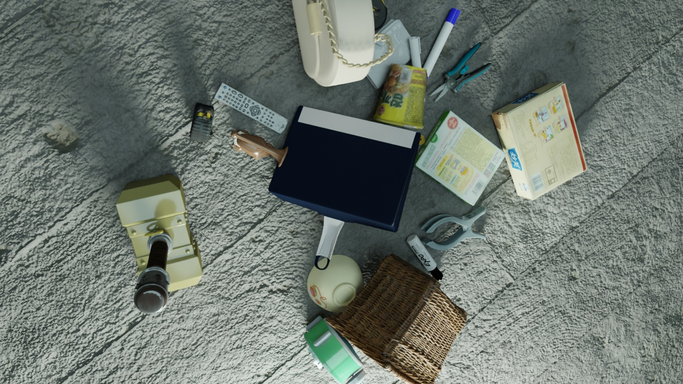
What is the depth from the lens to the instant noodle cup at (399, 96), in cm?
91.0
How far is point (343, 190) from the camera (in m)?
0.846
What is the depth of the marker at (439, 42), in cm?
95.4
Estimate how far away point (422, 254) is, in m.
1.036
